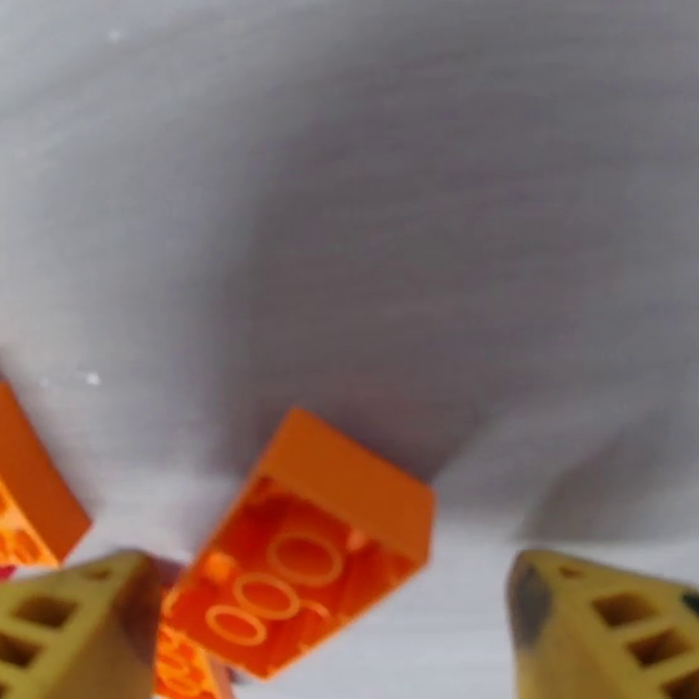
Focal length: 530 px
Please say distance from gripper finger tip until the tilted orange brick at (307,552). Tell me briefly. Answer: Measured from the fingertips, the tilted orange brick at (307,552) is 0.5 inches away.
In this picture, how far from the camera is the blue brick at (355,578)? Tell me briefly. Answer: I can't tell, because I don't see any blue brick.
